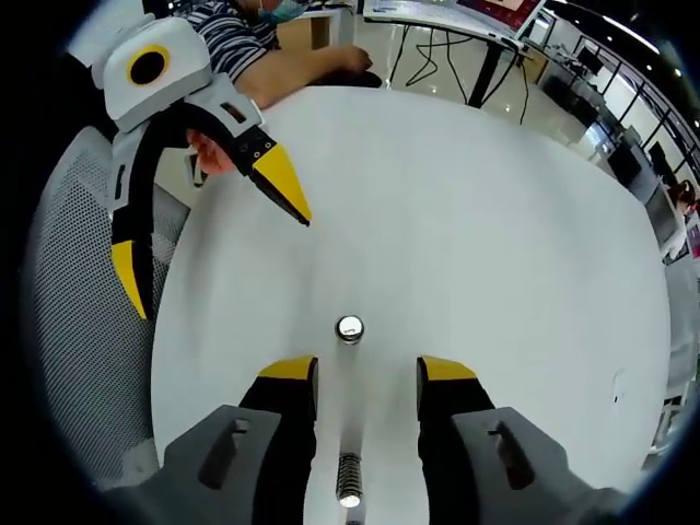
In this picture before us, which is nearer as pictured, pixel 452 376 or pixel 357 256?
pixel 452 376

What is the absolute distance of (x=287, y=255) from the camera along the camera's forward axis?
189 mm

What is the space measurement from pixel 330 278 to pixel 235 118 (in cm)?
13.7

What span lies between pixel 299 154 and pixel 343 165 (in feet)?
0.182

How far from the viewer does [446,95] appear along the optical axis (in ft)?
4.423

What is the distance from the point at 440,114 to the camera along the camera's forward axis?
11.24 inches

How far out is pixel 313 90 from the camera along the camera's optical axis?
0.304 m

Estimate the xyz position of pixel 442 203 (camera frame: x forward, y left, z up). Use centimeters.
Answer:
(21.6, -8.3, 5.5)

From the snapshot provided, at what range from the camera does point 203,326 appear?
0.160m

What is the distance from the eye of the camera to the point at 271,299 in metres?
0.173

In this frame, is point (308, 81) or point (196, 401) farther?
point (308, 81)

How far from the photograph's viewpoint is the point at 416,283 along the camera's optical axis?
0.600 ft

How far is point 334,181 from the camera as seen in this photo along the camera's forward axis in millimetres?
222

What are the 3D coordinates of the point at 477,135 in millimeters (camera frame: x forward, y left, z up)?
(272, -173, 181)

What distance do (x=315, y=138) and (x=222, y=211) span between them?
5.41 inches

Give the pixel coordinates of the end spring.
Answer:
(350, 326)

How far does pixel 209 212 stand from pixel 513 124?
1.624 feet
